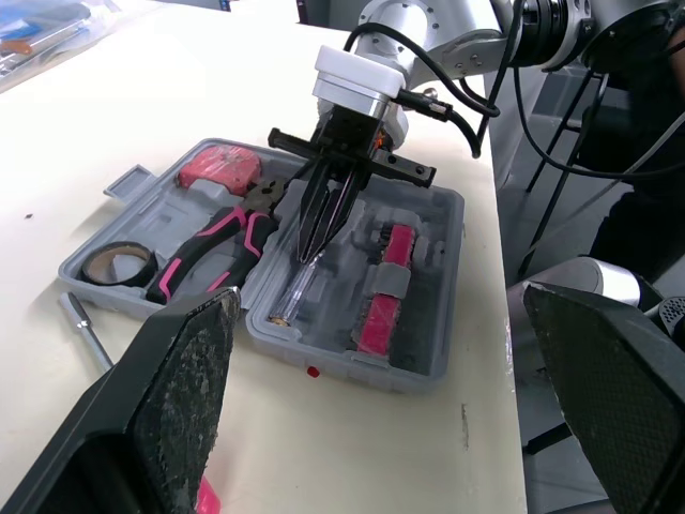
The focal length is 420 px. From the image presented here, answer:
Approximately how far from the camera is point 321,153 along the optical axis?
27.4 centimetres

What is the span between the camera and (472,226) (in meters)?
0.36

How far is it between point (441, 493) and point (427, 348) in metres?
0.08

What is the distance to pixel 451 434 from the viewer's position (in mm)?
234

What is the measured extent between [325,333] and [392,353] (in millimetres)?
42

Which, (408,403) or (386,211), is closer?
(408,403)

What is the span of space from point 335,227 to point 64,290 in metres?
0.19

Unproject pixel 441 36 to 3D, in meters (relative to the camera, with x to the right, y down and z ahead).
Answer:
(0.066, -0.152, 0.287)

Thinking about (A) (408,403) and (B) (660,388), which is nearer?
(B) (660,388)

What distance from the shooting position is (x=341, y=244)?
0.31 meters

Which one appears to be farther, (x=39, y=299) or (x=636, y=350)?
(x=39, y=299)

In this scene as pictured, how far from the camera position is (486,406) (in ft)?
0.80

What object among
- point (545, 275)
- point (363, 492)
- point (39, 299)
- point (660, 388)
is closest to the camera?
point (660, 388)

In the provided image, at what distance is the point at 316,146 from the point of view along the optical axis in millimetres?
274

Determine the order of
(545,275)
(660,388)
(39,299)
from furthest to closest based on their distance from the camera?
(545,275)
(39,299)
(660,388)

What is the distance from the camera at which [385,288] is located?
10.38 inches

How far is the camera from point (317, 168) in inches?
10.86

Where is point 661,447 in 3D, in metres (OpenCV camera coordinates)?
(0.046, 0.027, 0.061)

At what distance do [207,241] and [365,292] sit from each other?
111 mm

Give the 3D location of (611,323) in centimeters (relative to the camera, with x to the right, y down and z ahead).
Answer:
(4.5, 1.1, 7.1)

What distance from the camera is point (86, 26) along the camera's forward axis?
0.58 metres

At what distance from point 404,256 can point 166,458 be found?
0.23 meters

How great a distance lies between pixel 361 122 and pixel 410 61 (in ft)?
0.21
